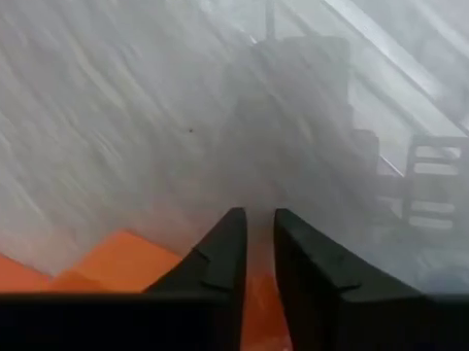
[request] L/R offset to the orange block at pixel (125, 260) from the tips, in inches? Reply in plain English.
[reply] The lateral move that lines the hand up with the orange block at pixel (125, 260) is 1.6 in left.
